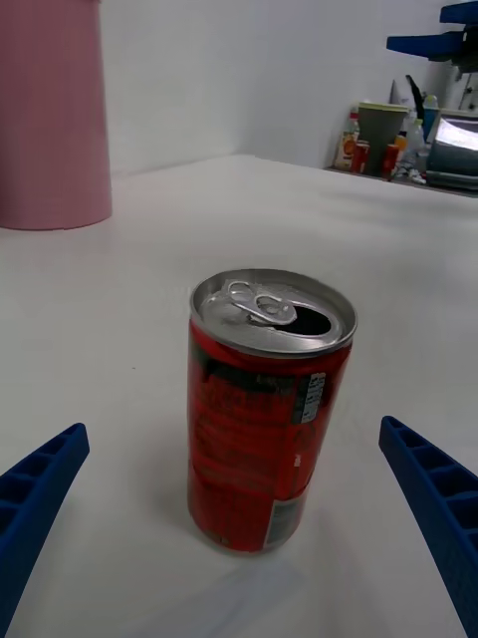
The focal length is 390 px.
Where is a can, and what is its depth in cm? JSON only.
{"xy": [263, 419], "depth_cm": 11.6}
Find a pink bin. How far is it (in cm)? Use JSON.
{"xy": [51, 111], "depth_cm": 38.9}
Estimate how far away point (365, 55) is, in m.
1.514
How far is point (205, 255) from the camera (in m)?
0.414
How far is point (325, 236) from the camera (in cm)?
49.0
